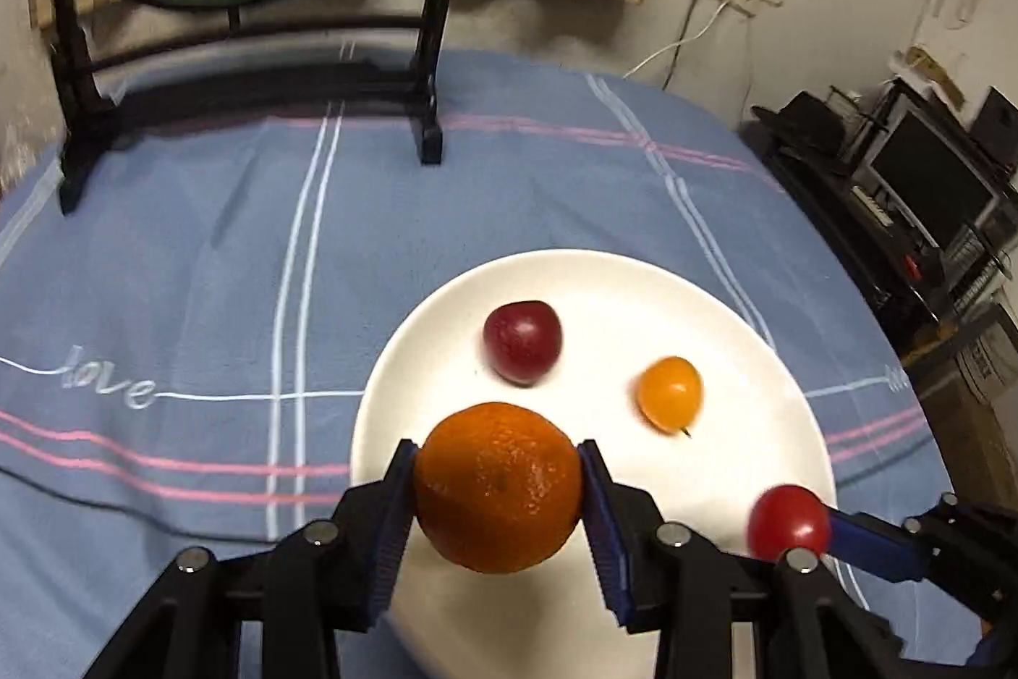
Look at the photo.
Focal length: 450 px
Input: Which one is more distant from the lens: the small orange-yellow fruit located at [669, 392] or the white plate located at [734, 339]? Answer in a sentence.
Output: Comparing the small orange-yellow fruit located at [669, 392] with the white plate located at [734, 339], the object at greater depth is the white plate.
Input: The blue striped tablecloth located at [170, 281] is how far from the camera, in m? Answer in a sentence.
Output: Relative to the camera, the blue striped tablecloth located at [170, 281] sits at a depth of 0.217m.
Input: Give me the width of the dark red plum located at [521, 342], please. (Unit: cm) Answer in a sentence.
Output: The dark red plum located at [521, 342] is approximately 3.8cm in width.
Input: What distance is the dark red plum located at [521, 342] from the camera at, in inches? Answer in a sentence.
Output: The dark red plum located at [521, 342] lies at roughly 8.0in from the camera.
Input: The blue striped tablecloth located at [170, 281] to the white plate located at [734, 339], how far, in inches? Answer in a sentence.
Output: In the real scene, the blue striped tablecloth located at [170, 281] and the white plate located at [734, 339] are separated by 13.8in, point to point.
